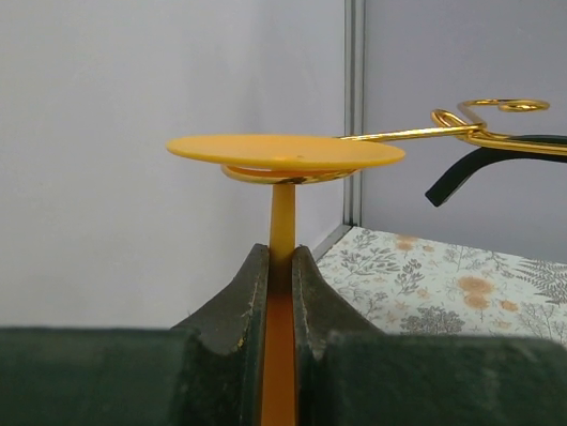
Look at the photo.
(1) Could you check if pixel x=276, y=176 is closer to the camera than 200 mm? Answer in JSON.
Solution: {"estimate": true}
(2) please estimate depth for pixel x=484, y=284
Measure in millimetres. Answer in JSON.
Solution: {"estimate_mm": 572}
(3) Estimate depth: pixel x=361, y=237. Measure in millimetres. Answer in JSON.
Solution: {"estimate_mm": 731}
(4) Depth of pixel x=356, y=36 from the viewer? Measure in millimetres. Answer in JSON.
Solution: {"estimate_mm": 704}
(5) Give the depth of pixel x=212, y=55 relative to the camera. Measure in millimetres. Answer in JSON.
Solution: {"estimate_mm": 427}
